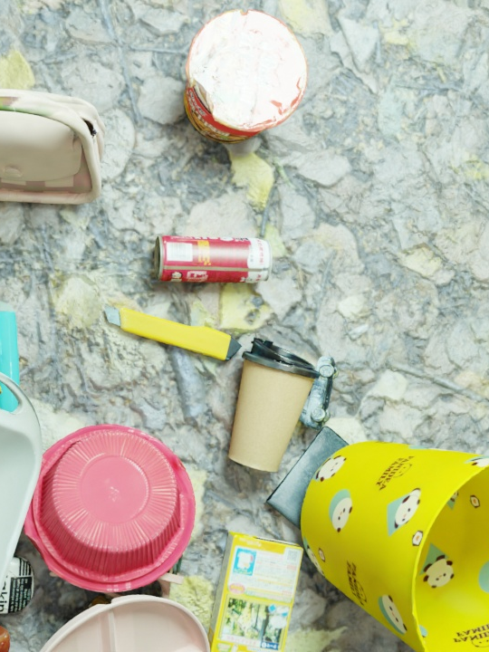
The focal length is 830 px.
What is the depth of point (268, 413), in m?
0.920
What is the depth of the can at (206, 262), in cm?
97.8
